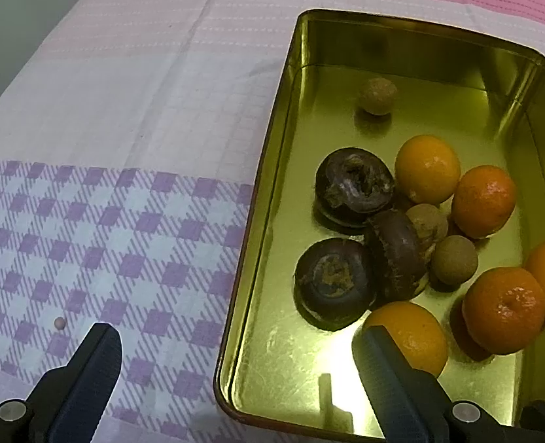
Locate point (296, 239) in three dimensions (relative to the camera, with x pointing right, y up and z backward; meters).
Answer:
(0.012, -0.009, -0.205)

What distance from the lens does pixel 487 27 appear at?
0.970ft

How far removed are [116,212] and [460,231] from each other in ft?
0.626

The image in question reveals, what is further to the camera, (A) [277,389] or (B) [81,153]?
(B) [81,153]

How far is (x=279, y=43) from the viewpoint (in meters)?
0.284

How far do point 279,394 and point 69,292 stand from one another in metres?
0.123

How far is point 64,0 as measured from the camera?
0.526 metres

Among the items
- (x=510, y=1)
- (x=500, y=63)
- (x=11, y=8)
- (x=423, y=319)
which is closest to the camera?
(x=423, y=319)

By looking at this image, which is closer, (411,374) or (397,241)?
(411,374)

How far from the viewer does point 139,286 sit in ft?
0.641

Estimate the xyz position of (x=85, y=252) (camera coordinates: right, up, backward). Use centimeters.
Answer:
(-10.4, -1.7, -20.6)

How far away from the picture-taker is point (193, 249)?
0.204m

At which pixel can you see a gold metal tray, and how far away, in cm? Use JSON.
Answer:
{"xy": [275, 146], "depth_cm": 19.0}

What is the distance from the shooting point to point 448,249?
7.05 inches

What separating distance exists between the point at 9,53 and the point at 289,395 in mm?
835

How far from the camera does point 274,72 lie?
26.7 cm

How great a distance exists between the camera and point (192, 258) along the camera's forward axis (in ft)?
0.661

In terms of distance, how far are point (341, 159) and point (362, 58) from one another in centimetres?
10.2
